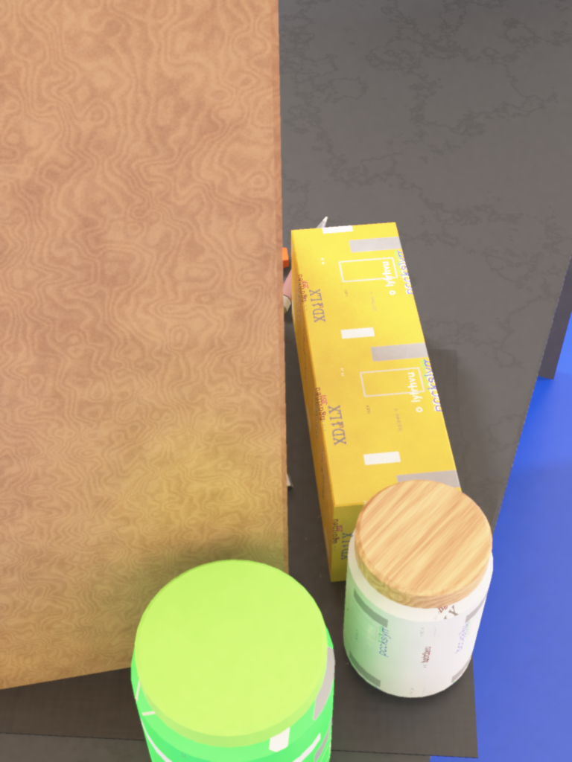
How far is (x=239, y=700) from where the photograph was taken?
0.441 metres

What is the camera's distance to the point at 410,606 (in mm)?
489

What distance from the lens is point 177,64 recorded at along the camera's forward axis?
1.012 ft

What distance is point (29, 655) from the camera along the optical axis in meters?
0.543

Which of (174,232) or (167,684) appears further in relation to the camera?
(167,684)

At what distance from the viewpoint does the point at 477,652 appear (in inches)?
54.42

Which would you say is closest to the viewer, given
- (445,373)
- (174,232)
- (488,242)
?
(174,232)

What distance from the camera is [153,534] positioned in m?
0.483

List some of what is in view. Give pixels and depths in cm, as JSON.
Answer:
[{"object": "jar", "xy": [415, 587], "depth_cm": 48.1}]

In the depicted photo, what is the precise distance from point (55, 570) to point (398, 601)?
0.151m

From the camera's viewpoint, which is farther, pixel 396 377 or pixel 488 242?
pixel 488 242

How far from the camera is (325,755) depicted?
508mm

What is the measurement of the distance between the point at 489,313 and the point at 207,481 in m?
0.329

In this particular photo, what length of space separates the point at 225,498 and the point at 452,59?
569 mm

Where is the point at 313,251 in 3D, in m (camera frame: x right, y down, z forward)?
(0.017, -0.077, 0.662)

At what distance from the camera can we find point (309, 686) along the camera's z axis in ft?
1.459

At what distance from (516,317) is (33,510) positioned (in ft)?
1.265

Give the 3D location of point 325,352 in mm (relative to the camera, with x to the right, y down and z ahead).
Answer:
(21, -16, 610)
